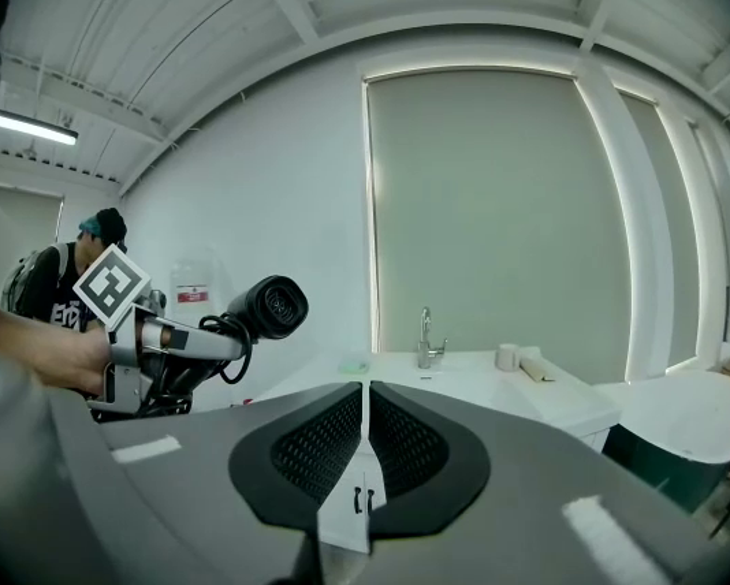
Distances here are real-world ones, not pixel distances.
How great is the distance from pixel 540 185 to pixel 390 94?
103.4 centimetres

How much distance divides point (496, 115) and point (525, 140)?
217 mm

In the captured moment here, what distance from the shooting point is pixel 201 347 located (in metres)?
0.19

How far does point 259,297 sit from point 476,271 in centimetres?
93.7

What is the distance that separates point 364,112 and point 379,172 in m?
0.40

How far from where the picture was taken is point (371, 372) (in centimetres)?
80.5

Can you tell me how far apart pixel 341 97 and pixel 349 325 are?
4.311ft

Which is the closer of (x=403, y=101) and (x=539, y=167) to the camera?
(x=539, y=167)

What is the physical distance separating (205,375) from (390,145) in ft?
4.12

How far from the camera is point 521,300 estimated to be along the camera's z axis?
2.726ft

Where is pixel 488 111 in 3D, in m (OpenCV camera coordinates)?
(0.702, -1.022, 0.824)

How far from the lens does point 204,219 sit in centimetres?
125.1

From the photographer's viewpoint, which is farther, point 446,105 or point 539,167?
point 446,105

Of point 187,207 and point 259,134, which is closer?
point 259,134

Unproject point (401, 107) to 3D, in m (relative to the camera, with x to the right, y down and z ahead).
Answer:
(0.216, -1.106, 0.967)

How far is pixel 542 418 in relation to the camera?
15.14 inches

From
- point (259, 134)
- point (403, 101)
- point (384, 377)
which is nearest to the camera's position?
point (384, 377)

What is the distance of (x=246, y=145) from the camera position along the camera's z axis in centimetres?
114.6

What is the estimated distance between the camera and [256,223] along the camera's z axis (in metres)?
1.09

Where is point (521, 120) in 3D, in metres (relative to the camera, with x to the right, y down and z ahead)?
(0.880, -0.955, 0.772)

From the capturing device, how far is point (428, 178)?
3.096 feet

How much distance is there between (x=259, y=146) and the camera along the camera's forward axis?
110.9cm

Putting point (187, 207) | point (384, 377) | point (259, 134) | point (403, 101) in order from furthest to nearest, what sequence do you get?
point (187, 207), point (259, 134), point (403, 101), point (384, 377)
